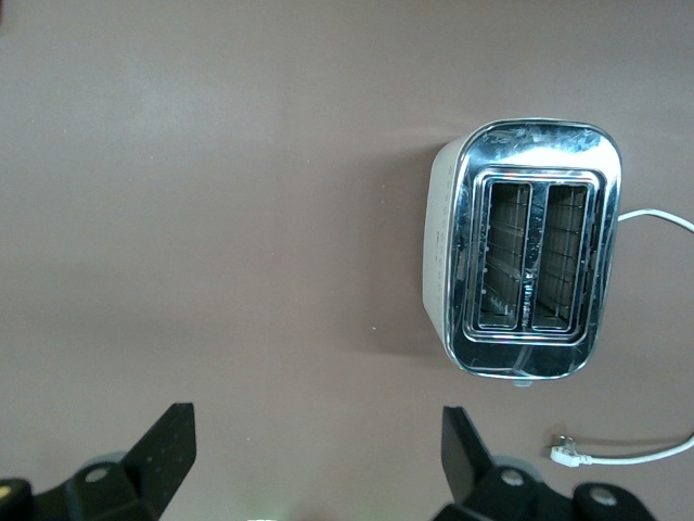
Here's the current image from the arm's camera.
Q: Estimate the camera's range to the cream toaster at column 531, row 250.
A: 398 millimetres
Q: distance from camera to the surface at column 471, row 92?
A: 536 millimetres
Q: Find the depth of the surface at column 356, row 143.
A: 551 millimetres
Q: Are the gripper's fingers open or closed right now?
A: The gripper is open, with a wide gap between its two black fingers.
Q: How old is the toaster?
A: The photo doesn't show how old the toaster is, so I can't tell.
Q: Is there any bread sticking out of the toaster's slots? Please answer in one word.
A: No
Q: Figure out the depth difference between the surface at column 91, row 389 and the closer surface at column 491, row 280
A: 154 millimetres
